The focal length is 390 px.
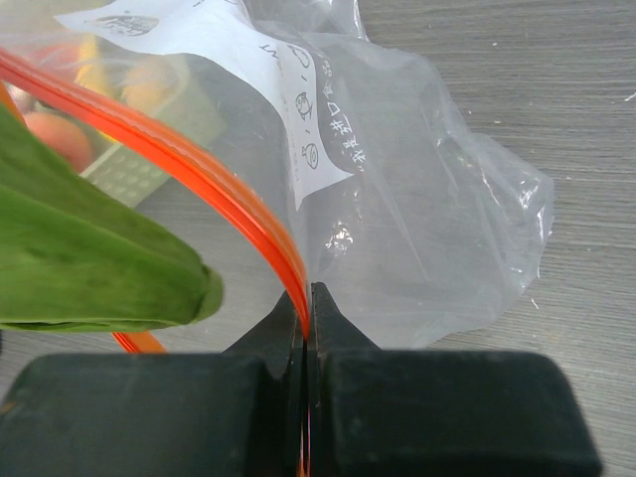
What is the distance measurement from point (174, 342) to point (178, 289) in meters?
0.246

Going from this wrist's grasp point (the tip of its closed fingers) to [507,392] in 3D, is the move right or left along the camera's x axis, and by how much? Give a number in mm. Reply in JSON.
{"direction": "right", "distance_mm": 18}

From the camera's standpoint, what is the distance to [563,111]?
11.07 inches

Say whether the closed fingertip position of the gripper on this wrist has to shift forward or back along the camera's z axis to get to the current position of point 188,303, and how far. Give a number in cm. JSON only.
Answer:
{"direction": "back", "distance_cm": 1.8}

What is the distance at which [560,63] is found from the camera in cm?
28.6

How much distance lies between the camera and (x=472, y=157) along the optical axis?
29.2cm

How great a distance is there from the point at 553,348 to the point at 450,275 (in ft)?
0.268

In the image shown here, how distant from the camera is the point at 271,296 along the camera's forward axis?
326 mm

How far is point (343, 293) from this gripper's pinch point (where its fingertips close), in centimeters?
16.1

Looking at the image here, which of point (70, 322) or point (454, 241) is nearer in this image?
point (70, 322)

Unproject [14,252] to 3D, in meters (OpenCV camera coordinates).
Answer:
(-0.064, 0.002, 0.083)

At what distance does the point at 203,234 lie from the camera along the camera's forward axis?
352 mm

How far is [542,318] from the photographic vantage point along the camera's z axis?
26.8 centimetres

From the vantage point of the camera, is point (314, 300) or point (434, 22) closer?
point (314, 300)

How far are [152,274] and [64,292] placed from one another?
25 mm

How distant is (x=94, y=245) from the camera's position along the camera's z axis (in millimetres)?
97

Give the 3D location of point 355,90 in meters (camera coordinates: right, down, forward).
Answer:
(0.035, -0.125, 0.321)

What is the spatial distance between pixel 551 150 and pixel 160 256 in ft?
0.926

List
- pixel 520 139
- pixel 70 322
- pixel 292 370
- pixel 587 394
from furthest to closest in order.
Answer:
pixel 520 139 > pixel 587 394 > pixel 70 322 > pixel 292 370

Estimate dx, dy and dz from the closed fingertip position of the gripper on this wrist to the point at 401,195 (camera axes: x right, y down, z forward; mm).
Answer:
(71, -55, 154)

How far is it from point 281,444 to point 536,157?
293 mm

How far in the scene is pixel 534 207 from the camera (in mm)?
277

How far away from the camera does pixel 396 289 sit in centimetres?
29.7

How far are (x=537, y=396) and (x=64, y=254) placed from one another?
0.097 metres

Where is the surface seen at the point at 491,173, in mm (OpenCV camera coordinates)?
(132, -51, 286)

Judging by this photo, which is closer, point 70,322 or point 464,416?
point 464,416

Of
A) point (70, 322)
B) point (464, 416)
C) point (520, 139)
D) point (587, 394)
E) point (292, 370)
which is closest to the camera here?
point (464, 416)
